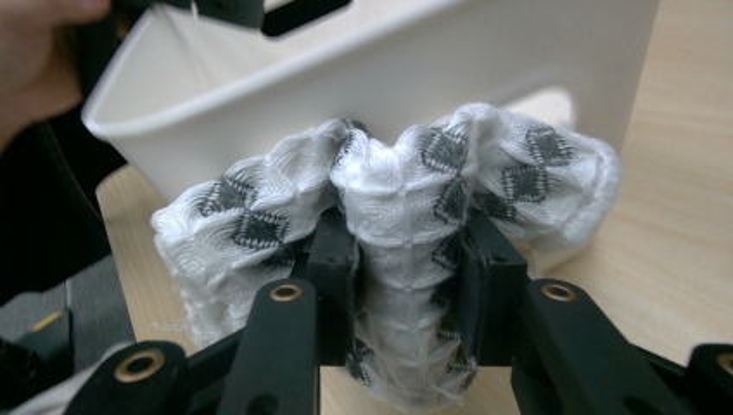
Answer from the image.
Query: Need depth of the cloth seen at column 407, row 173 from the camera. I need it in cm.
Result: 7.7cm
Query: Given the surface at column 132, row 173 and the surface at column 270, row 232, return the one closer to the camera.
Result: the surface at column 270, row 232
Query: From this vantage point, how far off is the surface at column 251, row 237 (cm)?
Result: 8.9cm
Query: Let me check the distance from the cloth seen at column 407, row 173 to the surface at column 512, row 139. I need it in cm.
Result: 2.8cm
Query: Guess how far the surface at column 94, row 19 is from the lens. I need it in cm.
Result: 22.5cm
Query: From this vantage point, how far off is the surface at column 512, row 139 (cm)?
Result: 8.5cm
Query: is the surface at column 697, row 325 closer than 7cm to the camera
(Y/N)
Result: N
